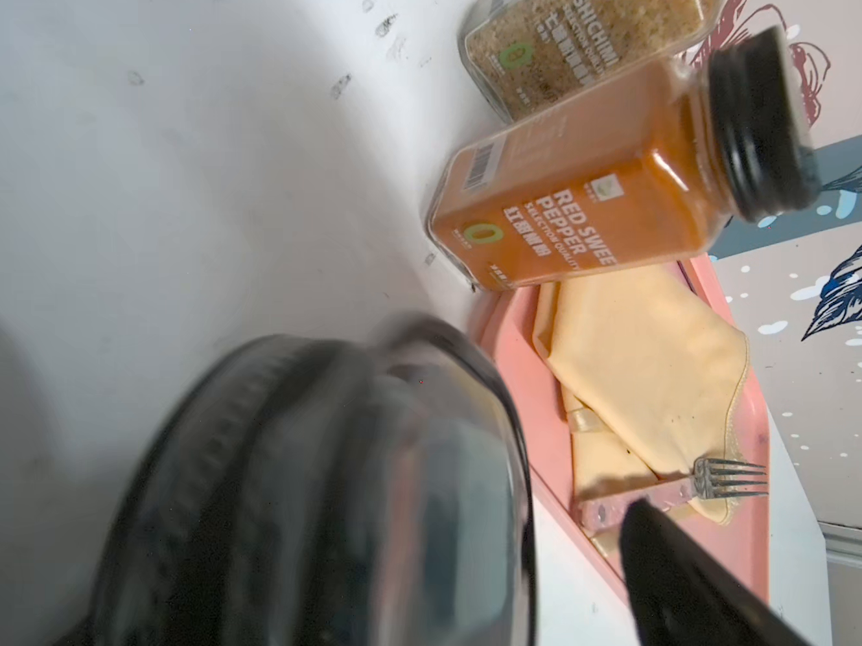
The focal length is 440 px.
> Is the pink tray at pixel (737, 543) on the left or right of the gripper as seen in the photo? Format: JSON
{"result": "right"}
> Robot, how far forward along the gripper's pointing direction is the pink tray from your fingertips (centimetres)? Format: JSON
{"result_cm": 16.2}
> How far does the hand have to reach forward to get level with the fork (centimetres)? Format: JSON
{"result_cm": 15.5}
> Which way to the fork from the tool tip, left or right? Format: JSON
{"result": "right"}
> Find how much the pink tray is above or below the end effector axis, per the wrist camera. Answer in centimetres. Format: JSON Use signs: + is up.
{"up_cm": -24.9}
